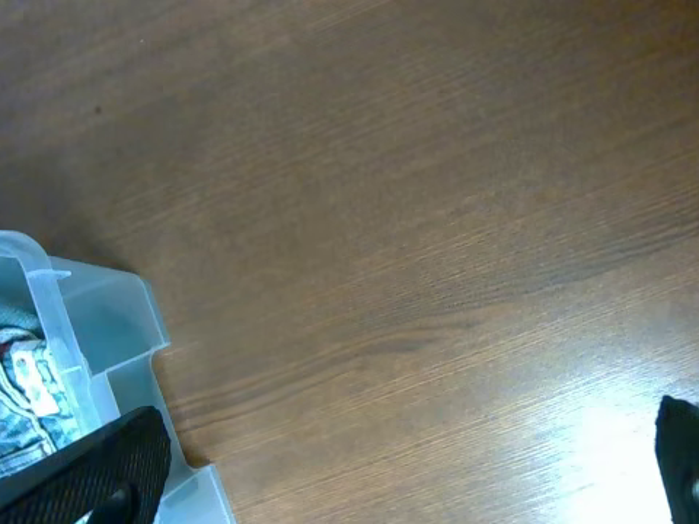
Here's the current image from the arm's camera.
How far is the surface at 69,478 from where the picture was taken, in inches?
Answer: approx. 2.8 inches
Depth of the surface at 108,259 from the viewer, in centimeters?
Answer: approx. 41.4 centimeters
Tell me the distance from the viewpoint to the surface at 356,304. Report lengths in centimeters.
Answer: approx. 38.5 centimeters
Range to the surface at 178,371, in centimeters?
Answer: approx. 40.1 centimeters
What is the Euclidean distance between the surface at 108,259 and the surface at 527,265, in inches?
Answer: approx. 13.7 inches
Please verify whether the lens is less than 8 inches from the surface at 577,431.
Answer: no
